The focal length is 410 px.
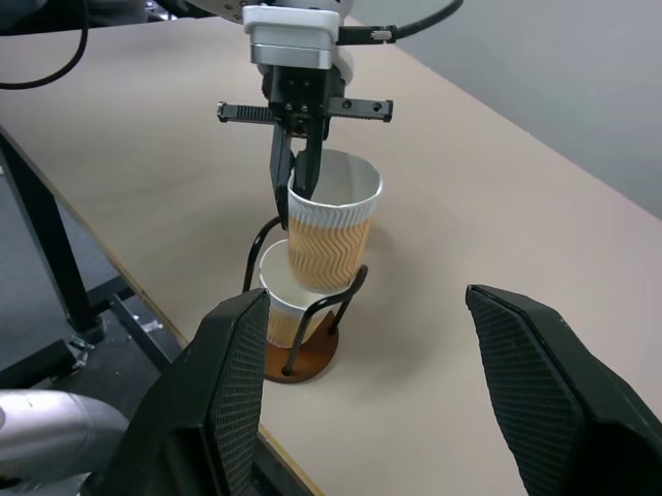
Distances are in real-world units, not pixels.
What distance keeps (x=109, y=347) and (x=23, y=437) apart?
0.743 meters

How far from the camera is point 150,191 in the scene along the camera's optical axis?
47.9 cm

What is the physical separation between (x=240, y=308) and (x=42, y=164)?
0.502 meters

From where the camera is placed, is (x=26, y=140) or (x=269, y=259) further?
(x=26, y=140)

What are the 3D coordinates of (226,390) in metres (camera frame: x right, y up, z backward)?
(-0.016, -0.023, -0.067)

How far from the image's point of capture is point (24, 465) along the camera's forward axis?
1.511ft

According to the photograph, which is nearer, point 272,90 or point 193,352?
point 193,352

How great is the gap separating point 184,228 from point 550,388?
0.436m

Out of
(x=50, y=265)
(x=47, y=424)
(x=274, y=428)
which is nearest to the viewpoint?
(x=274, y=428)

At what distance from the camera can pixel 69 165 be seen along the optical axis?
47.4 centimetres

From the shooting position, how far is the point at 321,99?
269 millimetres

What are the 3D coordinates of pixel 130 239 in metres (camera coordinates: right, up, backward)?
(-0.202, 0.013, -0.429)

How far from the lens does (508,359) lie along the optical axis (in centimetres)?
8.2

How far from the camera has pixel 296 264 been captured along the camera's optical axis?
0.310 meters

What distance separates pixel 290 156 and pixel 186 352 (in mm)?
230

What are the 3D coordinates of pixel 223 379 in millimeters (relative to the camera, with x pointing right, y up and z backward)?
(-16, -21, -67)

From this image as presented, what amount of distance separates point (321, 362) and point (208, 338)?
320 mm

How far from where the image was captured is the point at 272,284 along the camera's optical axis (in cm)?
32.8

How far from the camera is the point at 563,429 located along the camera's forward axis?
0.064 metres

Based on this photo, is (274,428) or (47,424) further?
(47,424)

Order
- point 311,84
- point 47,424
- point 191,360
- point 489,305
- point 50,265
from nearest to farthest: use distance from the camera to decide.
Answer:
point 191,360
point 489,305
point 311,84
point 47,424
point 50,265

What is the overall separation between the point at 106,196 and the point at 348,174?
11.60 inches

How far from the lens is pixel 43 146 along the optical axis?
0.485 meters
